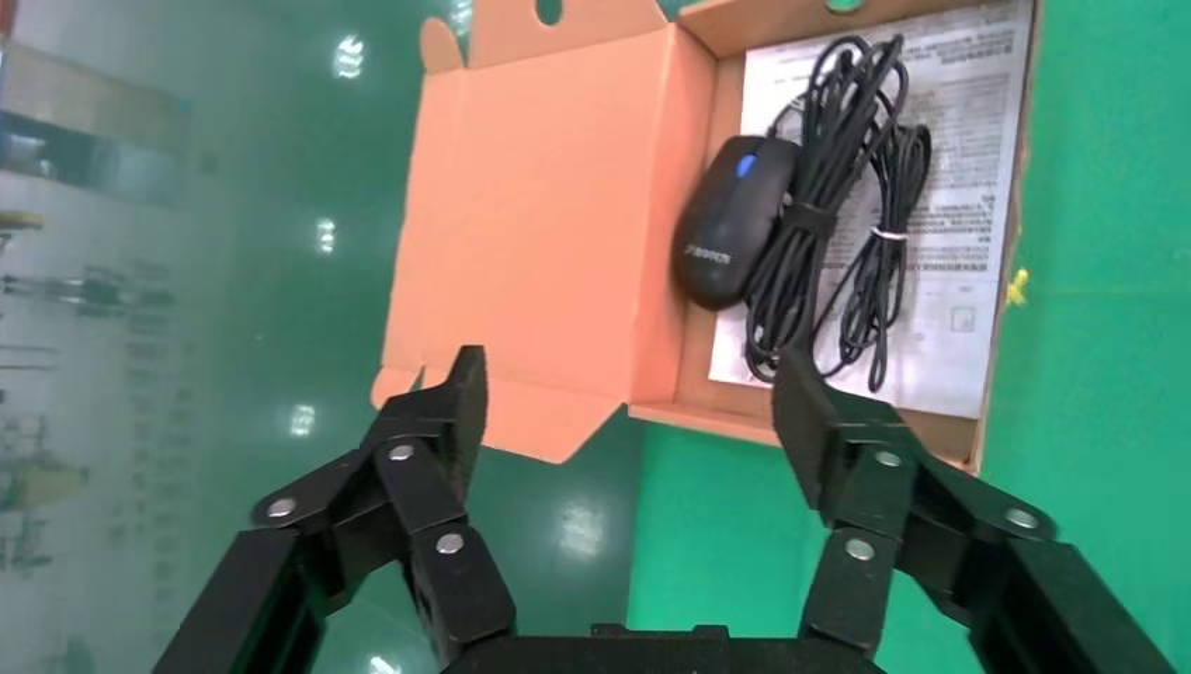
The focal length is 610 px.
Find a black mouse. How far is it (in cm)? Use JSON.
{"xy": [725, 225], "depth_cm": 34.1}
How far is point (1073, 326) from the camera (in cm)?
26.7
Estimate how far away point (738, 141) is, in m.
0.350
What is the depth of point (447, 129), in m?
0.479
